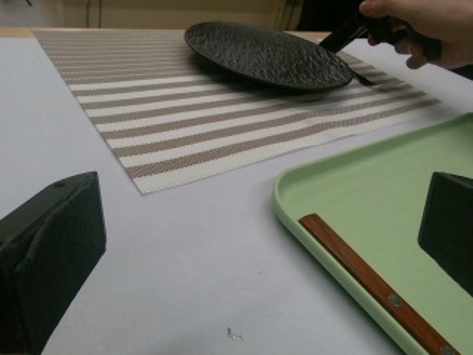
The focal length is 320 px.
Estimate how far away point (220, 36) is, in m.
0.42
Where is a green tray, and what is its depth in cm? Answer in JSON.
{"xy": [361, 188], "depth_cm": 24.0}
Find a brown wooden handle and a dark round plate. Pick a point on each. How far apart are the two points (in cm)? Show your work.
Brown wooden handle: pixel (417, 327), depth: about 14.5 cm
Dark round plate: pixel (260, 53), depth: about 42.3 cm
Difference in the image plane: about 23.5 cm
Depth difference = 42.3 - 14.5 = 27.8 cm
Total distance = sqrt(difference in the image plane^2 + depth difference^2) = sqrt(23.5^2 + 27.8^2) = 36.4 cm
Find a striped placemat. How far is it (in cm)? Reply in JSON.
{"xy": [189, 122], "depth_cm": 26.9}
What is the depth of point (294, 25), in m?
1.91
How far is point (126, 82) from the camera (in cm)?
30.3
